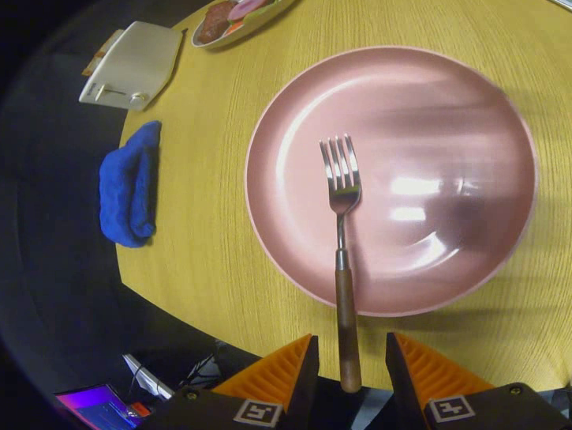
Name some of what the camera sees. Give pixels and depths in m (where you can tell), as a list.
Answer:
- pink plate (456, 131): 0.134 m
- oval food platter (246, 8)

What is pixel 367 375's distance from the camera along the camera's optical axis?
0.176m

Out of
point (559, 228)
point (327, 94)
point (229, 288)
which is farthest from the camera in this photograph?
point (229, 288)

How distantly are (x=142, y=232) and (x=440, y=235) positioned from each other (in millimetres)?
381

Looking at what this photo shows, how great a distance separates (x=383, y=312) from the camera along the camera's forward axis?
14.4 centimetres

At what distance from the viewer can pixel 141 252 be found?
1.331ft

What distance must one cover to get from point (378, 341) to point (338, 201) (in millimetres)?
133

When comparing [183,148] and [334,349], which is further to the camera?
[183,148]

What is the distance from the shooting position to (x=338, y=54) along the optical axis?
159 millimetres

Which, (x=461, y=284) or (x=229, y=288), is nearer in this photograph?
(x=461, y=284)

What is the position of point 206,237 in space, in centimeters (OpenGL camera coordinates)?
(-9.3, -2.8, -28.3)

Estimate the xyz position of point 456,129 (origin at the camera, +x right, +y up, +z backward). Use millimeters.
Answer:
(109, 70, -134)

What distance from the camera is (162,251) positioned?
352 millimetres

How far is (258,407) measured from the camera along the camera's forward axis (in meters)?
0.062

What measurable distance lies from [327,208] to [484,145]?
5.00 inches

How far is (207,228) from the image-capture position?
28.1cm

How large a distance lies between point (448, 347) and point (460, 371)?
0.094 metres

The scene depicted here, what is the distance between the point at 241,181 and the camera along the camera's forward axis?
24.8 centimetres
